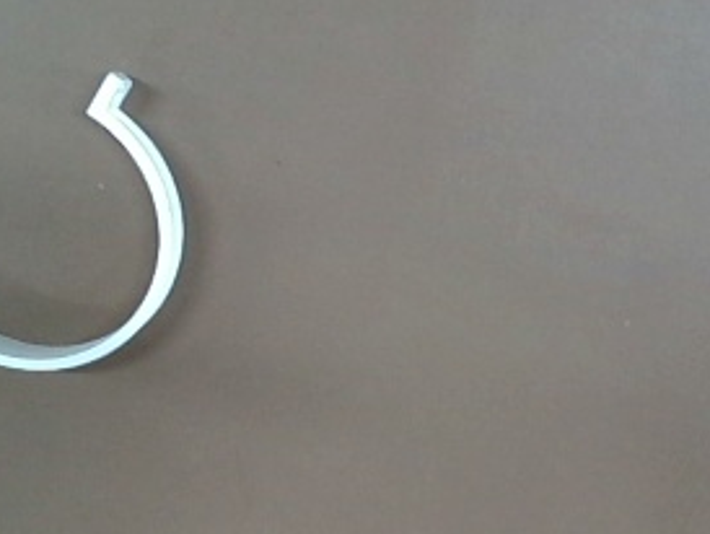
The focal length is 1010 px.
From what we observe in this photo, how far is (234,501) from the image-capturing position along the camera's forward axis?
613 mm

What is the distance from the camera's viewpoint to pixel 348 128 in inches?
22.31

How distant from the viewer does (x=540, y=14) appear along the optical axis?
1.799ft

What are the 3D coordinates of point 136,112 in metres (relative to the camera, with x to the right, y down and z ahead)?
(-0.120, -0.084, 0.573)

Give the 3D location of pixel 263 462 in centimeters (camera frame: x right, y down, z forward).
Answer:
(-5.5, 11.9, 60.7)

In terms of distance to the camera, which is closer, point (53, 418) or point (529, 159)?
point (529, 159)

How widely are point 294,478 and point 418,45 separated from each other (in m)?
0.264

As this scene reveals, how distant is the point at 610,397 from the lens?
58.5 centimetres

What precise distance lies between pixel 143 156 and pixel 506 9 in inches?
8.36

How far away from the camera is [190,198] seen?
1.903 feet

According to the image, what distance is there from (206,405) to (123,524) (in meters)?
0.095

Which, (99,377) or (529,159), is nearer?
(529,159)

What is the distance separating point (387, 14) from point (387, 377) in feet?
0.672

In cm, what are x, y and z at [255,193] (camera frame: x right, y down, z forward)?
(-5.5, -4.1, 57.7)

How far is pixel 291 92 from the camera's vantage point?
1.855 ft

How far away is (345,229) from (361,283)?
3.3cm

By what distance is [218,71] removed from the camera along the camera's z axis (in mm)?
566

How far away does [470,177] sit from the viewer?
0.567 metres

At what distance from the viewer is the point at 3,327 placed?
60.1 cm

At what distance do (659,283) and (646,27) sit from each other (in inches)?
5.63
